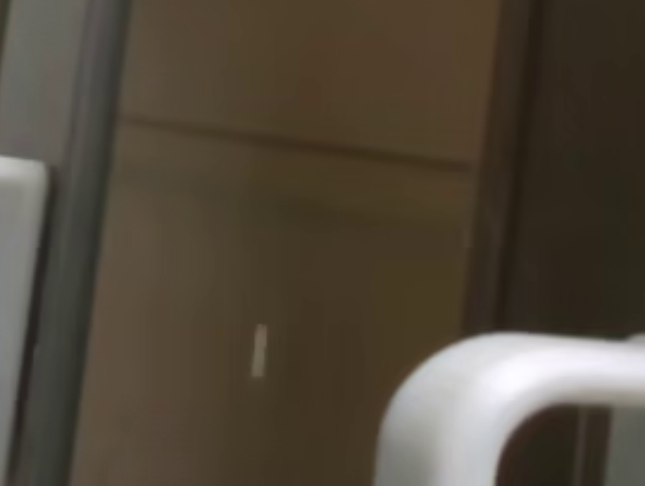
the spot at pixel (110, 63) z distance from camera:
179 mm
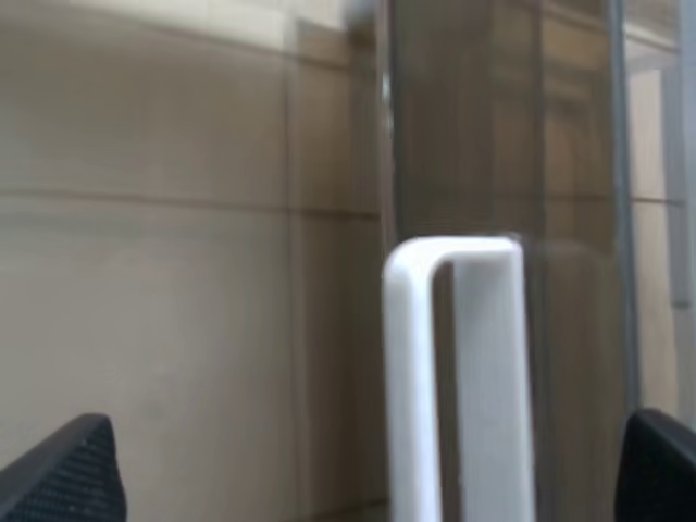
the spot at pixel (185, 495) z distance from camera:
273 mm
